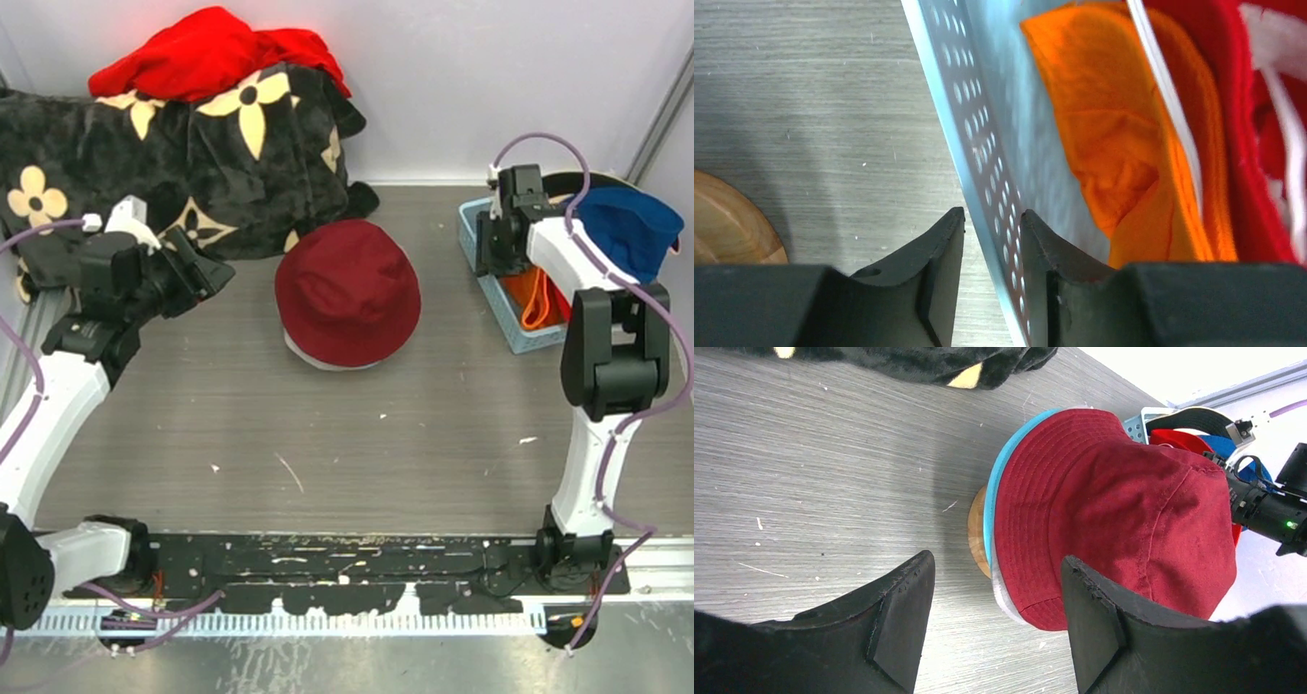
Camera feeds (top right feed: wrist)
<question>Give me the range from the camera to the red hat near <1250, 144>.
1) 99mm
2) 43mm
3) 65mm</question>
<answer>3)</answer>
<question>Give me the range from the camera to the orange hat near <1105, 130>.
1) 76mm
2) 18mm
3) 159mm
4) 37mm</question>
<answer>3)</answer>
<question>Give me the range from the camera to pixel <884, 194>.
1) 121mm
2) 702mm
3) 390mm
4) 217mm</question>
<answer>4)</answer>
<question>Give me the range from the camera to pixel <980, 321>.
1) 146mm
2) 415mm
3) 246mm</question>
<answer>3)</answer>
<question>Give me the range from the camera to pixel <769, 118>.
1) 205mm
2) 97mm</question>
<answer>1)</answer>
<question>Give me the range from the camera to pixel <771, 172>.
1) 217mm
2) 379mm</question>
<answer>1)</answer>
